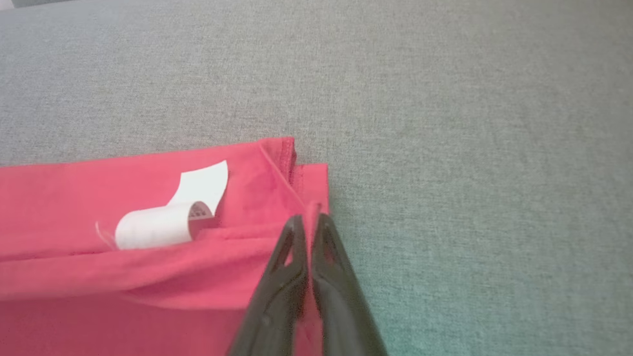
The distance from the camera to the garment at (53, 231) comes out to 13.5 cm.
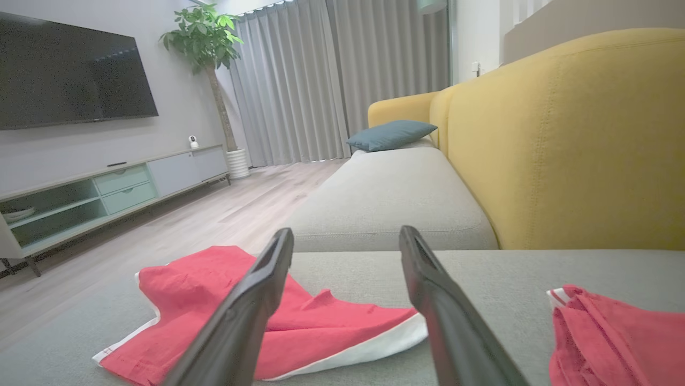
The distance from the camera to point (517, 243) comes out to 53.2 cm.
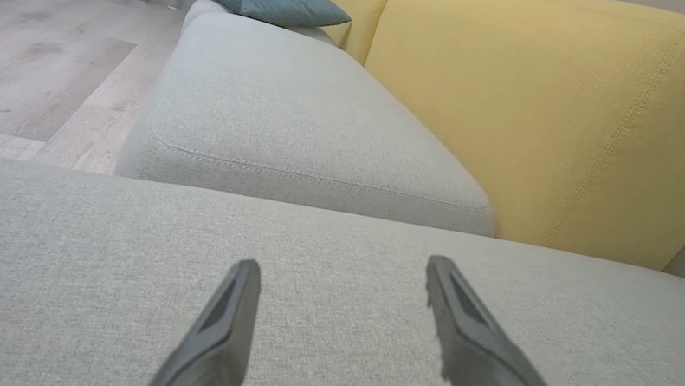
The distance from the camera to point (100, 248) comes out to 25.4 cm.
